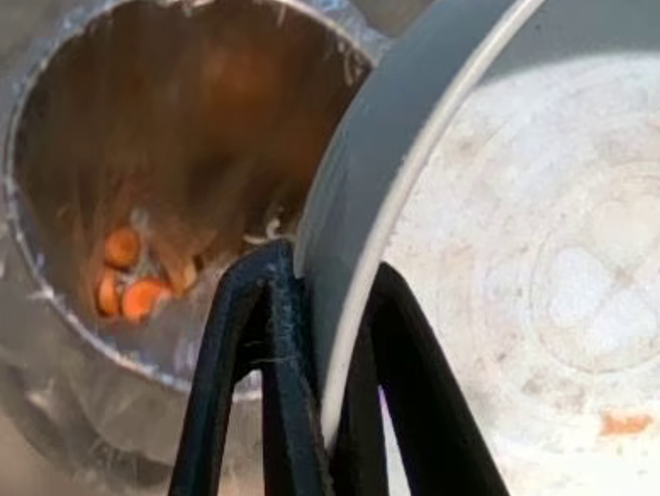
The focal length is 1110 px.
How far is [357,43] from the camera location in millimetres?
526

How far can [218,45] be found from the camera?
1.753ft

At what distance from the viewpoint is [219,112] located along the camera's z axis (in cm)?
56.6

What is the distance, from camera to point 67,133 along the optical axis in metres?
0.522

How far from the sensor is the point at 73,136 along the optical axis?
0.528 m

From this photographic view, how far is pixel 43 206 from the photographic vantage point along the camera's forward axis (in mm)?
517

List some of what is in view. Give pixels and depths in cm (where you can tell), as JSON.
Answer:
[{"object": "scraps", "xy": [129, 272]}, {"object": "trash bin", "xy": [146, 187], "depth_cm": 60.3}]

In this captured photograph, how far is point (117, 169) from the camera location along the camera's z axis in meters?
0.570

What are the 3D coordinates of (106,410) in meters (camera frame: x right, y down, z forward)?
(-0.103, 0.074, 0.491)

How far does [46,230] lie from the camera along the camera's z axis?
525 millimetres
